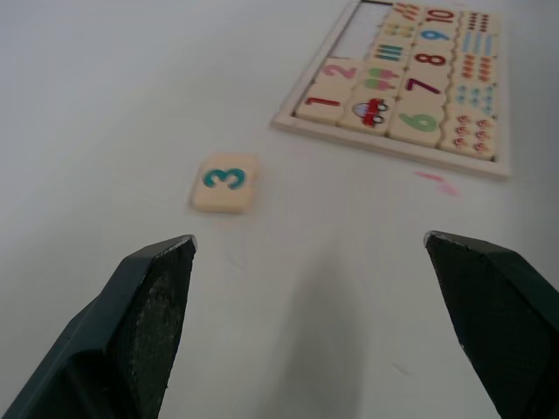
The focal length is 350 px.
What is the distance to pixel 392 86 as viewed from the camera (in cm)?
21.7

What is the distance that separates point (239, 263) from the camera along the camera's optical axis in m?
0.143

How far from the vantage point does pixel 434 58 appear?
0.238 m

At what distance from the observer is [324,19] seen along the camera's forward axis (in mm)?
285

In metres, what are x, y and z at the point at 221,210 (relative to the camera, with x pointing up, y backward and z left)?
(0.000, -0.160, 0.027)

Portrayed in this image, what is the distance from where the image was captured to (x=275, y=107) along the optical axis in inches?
8.25

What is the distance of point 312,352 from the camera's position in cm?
12.0

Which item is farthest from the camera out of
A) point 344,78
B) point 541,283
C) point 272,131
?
point 344,78

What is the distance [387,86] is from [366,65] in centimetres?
2.9

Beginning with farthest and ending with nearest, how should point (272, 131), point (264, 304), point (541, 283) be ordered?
point (272, 131), point (264, 304), point (541, 283)

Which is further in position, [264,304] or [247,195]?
[247,195]

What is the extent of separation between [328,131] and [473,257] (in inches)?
5.07

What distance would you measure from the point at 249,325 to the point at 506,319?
84 millimetres

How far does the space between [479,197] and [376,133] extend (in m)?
0.062

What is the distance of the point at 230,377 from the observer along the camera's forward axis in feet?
0.379

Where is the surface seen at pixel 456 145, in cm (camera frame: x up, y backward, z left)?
(3.4, -18.2, -9.4)

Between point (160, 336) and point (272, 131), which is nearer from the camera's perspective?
point (160, 336)

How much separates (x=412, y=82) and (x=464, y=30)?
9.4cm

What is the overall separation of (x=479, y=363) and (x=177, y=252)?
0.254ft

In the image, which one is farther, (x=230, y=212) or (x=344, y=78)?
(x=344, y=78)

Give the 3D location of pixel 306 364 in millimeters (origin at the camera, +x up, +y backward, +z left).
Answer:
(-53, -118, -9)

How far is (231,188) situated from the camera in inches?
6.56

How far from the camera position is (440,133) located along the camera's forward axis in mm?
189
